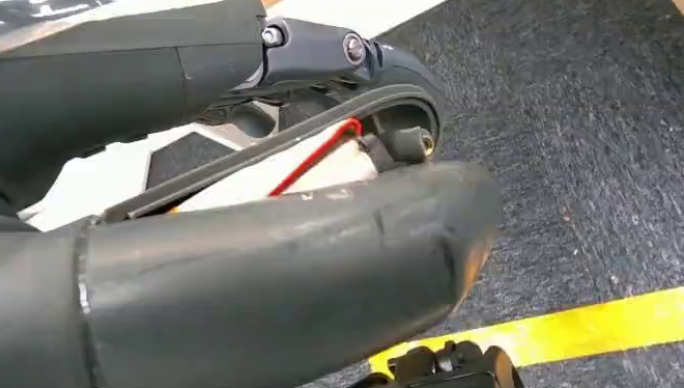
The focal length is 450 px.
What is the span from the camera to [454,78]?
779mm

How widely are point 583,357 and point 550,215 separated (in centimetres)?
17.8

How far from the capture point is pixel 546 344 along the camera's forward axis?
1.655 feet

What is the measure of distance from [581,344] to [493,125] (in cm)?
33.9

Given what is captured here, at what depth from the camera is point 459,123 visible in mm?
721

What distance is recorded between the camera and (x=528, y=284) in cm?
54.7

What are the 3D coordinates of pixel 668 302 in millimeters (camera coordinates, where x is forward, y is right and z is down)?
(475, 347, 115)

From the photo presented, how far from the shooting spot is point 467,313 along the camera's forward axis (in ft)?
1.840

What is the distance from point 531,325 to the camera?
523 millimetres

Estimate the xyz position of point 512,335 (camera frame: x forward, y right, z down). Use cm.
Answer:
(52.5, 20.1, 16.7)

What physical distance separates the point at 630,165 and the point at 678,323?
0.197 metres

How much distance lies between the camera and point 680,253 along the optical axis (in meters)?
0.490

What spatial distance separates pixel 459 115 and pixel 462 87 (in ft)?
0.202

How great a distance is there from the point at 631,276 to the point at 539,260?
97 mm

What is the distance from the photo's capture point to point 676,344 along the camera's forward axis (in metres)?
0.456

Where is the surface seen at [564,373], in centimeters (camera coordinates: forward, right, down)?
(48.2, 24.2, 19.6)

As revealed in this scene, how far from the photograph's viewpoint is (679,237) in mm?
498

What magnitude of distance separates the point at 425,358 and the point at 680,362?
0.396 metres

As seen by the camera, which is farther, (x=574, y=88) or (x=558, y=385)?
(x=574, y=88)
